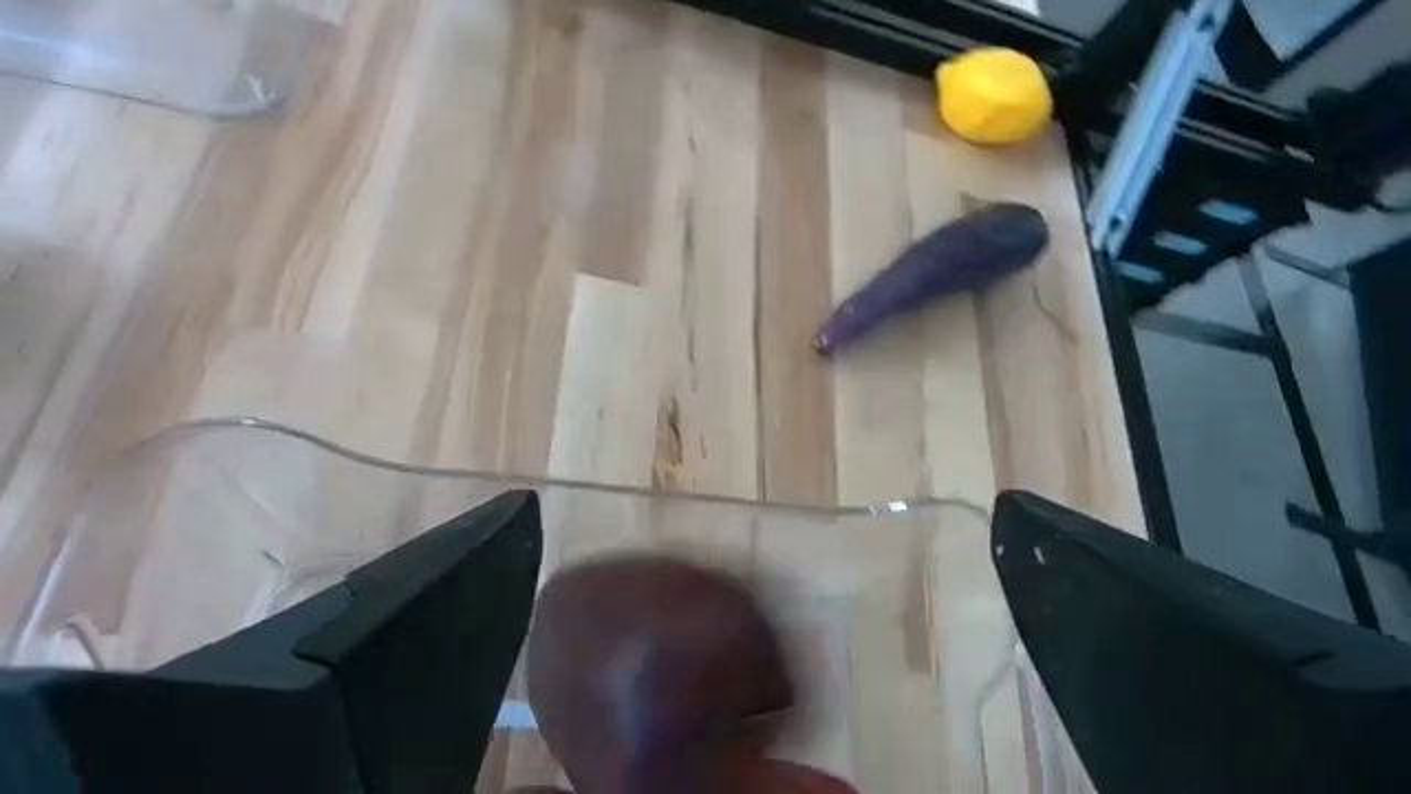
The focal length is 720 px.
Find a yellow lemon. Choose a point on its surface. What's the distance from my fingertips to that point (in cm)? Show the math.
Where the fingertips would meet: pixel (776, 528), depth ≈ 11.0 cm
Yellow lemon: pixel (993, 87), depth ≈ 43.2 cm
Forward = object depth - fingertip depth = 43.2 - 11.0 = 32.2 cm
Right of the fingertips ≈ 16.2 cm
Down from the fingertips ≈ -21.1 cm
Distance = sqrt(forward^2 + right^2 + down^2) = sqrt(32.2^2 + 16.2^2 + (-21.1)^2) = 41.8 cm
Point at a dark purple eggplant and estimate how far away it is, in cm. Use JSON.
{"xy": [993, 241], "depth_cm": 38.5}
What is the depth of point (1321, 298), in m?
0.515
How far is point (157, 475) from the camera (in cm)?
25.3
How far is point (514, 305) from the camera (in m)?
0.321
